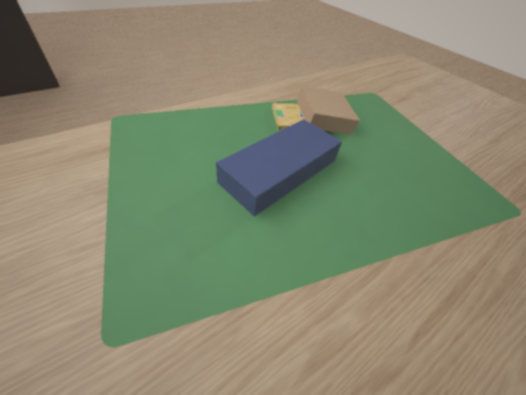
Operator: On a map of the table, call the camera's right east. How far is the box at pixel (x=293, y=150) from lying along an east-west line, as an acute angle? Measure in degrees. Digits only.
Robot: 44
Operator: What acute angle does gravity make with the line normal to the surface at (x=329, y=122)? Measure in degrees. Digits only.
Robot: 90
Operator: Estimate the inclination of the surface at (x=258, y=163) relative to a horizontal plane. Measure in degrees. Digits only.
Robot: 0
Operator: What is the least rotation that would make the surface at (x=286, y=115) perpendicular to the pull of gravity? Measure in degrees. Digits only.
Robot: 0
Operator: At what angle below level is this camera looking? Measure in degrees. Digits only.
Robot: 48
